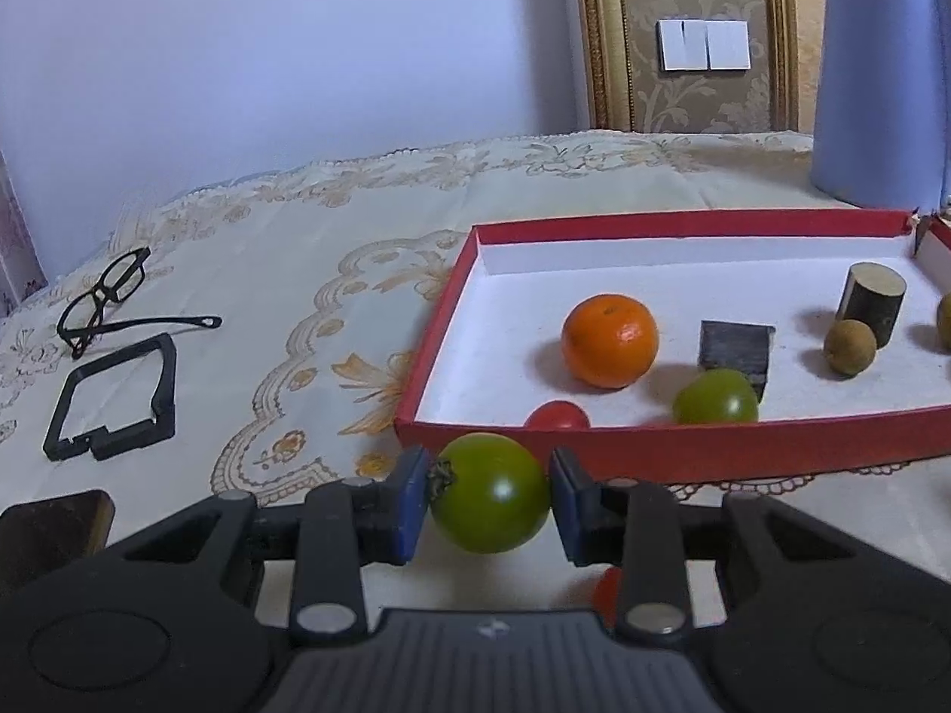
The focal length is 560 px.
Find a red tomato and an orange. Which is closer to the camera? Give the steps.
Red tomato: at (560, 414), depth ≈ 20.7 cm
Orange: at (610, 335), depth ≈ 23.7 cm
Compare the depths: 20.7 < 23.7
Closer to the camera: red tomato
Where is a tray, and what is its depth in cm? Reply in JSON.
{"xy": [489, 359], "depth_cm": 28.4}
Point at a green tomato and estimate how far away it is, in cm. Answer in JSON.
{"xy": [489, 495], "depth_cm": 13.6}
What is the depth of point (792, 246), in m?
0.33
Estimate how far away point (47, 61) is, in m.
0.77
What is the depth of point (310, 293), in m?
0.38
